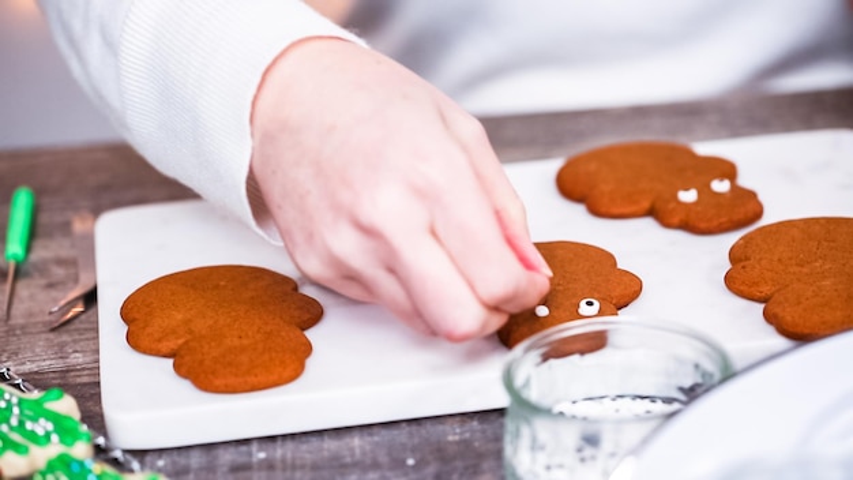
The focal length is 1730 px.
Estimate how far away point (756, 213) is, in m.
0.720
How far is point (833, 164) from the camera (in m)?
0.771
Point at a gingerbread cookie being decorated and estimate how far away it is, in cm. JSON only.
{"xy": [574, 289], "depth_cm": 66.2}
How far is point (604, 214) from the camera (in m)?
0.734
